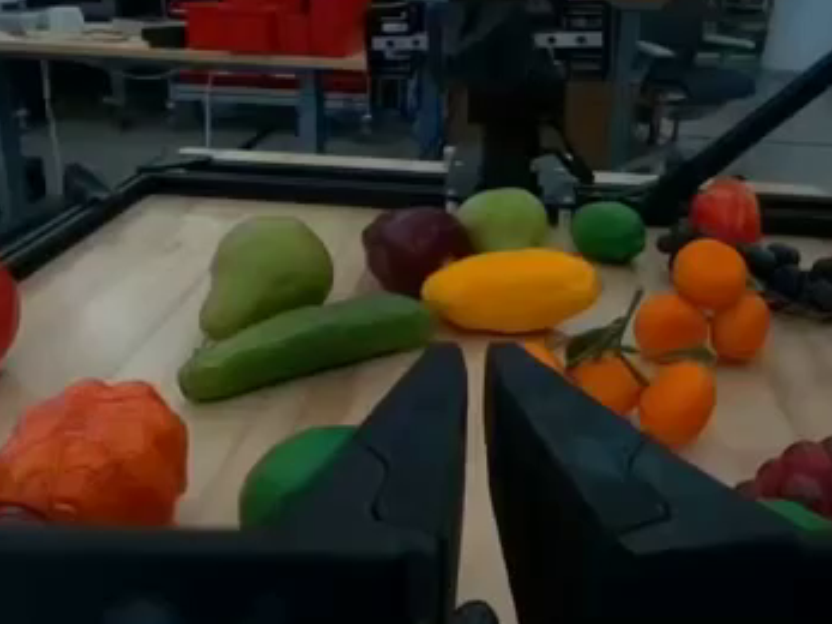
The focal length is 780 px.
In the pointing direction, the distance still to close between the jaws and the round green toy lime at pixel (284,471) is 153 mm.
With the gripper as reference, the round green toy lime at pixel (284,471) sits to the left.
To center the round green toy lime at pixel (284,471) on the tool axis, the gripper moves 61 mm to the left and 126 mm down.
